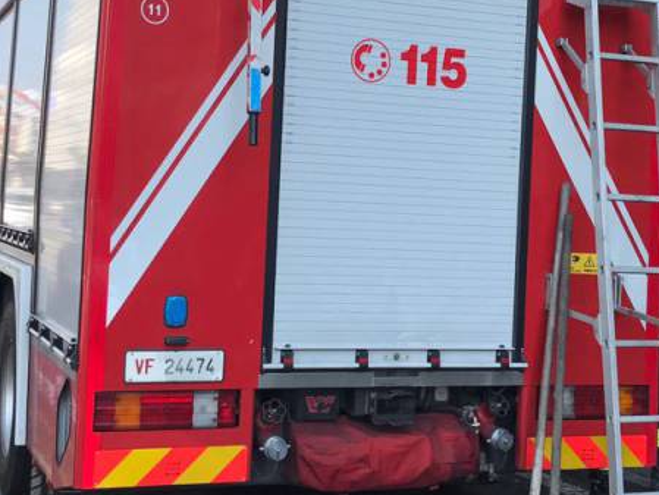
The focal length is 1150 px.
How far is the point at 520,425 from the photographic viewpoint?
487 cm

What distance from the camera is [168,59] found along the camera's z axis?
427 centimetres

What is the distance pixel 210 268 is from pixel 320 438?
0.80 meters

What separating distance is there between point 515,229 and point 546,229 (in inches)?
5.6

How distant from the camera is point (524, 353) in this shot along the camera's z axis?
15.9 feet

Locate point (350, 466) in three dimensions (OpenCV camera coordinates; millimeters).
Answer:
(80, 846, 4512)

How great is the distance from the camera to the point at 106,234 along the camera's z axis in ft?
13.9

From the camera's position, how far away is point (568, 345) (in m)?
4.91

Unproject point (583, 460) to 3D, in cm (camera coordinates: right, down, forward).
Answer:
(109, 92, 499)

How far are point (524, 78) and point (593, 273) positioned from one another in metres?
0.89

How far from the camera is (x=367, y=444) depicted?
4.54m

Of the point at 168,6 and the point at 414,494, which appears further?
the point at 414,494

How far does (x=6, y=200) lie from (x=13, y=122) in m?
0.43

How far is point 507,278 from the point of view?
15.8 ft

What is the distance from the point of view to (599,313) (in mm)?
4861

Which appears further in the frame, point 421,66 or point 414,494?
point 414,494

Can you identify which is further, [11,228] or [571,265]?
[11,228]

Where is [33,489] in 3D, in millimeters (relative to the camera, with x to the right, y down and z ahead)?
(-1489, 1215, 5885)

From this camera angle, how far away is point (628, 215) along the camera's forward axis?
496 cm

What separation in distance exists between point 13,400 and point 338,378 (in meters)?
1.91

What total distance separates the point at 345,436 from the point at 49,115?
2027 millimetres
